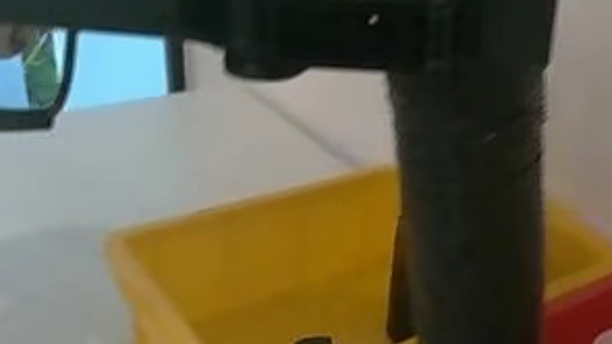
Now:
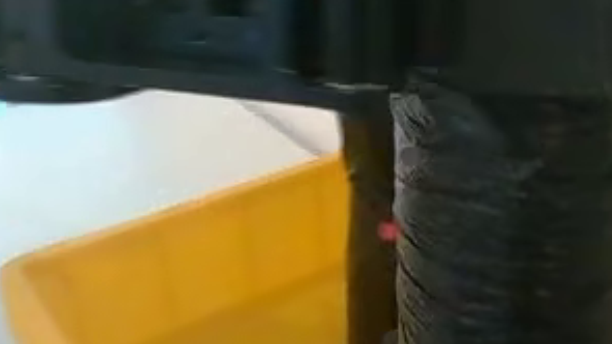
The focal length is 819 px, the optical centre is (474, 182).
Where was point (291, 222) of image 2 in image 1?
[339, 222]
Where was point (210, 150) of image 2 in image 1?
[256, 158]
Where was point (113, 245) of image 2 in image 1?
[194, 229]
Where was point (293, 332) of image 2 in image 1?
[337, 316]
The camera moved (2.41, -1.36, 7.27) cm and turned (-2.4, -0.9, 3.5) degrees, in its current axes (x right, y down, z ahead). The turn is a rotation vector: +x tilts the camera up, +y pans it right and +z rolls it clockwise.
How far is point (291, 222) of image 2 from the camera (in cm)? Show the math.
Same point in image 1: (339, 222)
Lens distortion: small
With the camera's turn undone = (339, 222) rotated by (2.4, 0.9, -3.5) degrees = (354, 195)
Shift in x = 354 - 291 = 63 px
Pixels from centre = 354 - 474 = -120 px
Depth = (focal length · move right - pixels from centre · move ahead) / shift = (819 · 2.41 - (-120) · 7.27) / 63 = (1973.79 - (-872.4)) / 63 = 2846.19 / 63 = 45.2 cm
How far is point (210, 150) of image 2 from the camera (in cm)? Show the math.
Same point in image 1: (256, 158)
Lens distortion: small
With the camera's turn undone = (256, 158) rotated by (2.4, 0.9, -3.5) degrees = (267, 137)
Shift in x = 267 - 210 = 57 px
Pixels from centre = 267 - 474 = -207 px
Depth = (focal length · move right - pixels from centre · move ahead) / shift = (819 · 2.41 - (-207) · 7.27) / 57 = (1973.79 - (-1504.89)) / 57 = 3478.68 / 57 = 61.0 cm
